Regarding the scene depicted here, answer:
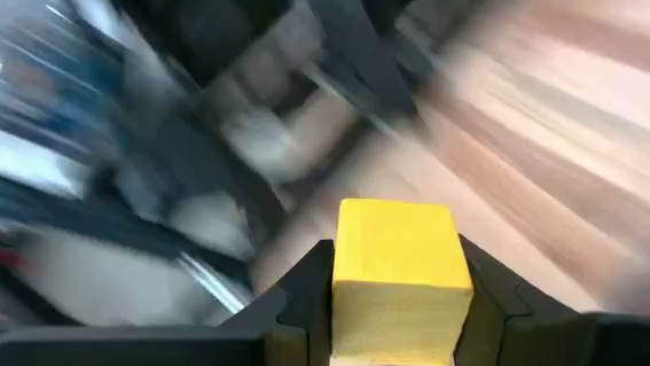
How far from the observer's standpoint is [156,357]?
35mm

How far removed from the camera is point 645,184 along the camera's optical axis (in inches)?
10.89

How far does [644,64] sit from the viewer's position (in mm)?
315

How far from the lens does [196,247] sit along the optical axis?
0.529 metres

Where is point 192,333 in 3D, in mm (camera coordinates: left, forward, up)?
(12, 35, -14)

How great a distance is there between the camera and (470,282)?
7.6 centimetres

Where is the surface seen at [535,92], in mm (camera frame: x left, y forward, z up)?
(-224, 383, 96)

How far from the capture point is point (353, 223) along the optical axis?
0.302ft

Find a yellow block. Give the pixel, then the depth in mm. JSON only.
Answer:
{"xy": [400, 278], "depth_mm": 76}

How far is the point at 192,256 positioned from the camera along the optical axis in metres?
0.520

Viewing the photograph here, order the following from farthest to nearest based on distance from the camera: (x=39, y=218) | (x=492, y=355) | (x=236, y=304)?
(x=236, y=304), (x=39, y=218), (x=492, y=355)

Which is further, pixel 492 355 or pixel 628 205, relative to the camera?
pixel 628 205

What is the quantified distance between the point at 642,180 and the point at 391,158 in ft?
0.911

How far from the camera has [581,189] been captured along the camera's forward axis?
0.310m

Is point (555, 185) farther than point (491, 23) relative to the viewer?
No

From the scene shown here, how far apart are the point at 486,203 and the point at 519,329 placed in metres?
0.342

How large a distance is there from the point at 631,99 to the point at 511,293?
0.350 metres

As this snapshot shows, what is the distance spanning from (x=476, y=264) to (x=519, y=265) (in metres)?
0.283
